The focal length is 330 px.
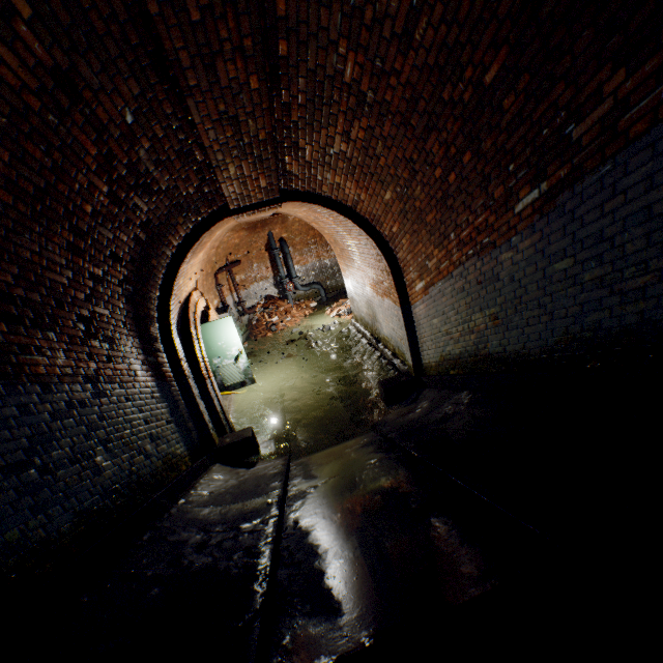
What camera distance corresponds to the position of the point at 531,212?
9.91ft

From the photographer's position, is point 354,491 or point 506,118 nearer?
point 506,118

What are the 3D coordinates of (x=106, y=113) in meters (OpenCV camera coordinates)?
(-1.99, -1.92, 2.93)

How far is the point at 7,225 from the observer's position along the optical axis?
2.64 m

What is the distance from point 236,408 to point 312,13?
7782 mm

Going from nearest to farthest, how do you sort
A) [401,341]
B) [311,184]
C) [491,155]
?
[491,155], [311,184], [401,341]

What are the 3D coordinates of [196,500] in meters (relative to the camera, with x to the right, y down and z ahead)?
(-1.73, 2.17, 4.25)

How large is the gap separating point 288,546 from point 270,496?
1.23 meters

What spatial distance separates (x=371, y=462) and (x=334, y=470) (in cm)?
58

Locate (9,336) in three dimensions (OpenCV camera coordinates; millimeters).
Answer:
(-2539, 37, 2617)

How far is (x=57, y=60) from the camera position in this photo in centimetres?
240

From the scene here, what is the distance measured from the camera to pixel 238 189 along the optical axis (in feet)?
15.6

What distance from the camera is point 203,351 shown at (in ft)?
23.0

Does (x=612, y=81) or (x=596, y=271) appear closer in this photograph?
(x=612, y=81)

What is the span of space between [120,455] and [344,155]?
4539 millimetres

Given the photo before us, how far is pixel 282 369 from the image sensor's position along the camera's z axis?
10.8m

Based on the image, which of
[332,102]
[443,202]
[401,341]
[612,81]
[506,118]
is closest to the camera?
[612,81]

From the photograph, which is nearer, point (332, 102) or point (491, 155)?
point (491, 155)

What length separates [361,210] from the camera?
5.59 m

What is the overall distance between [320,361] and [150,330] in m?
6.06

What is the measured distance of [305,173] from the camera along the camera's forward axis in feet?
16.2

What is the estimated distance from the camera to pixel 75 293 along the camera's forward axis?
3.48 meters

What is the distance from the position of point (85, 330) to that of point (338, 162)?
12.3 feet
